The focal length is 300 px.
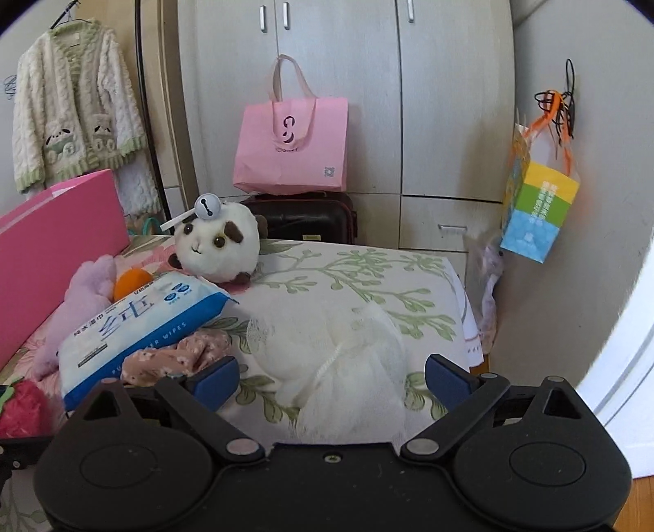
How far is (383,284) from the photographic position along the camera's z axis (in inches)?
9.70

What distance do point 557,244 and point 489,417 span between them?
1.957ft

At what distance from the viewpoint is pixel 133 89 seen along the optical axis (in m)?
0.80

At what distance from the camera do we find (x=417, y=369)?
0.17m

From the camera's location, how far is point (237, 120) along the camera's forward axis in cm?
81.6

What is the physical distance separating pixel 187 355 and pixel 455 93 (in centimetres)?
90.6

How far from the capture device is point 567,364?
1.358 feet

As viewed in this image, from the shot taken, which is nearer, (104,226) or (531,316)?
(104,226)

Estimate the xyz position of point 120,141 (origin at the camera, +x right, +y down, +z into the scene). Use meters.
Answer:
(-0.784, -0.554, 0.826)

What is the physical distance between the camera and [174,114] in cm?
94.2

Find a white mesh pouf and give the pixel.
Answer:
(339,352)

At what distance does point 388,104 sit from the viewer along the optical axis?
736 millimetres

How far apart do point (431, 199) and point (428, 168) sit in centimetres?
10.1

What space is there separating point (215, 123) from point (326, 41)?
437mm

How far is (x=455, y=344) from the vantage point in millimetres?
188

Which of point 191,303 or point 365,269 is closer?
point 191,303

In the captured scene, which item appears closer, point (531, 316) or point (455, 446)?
point (455, 446)

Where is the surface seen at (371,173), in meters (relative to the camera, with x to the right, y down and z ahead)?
(0.119, -0.354, 0.866)
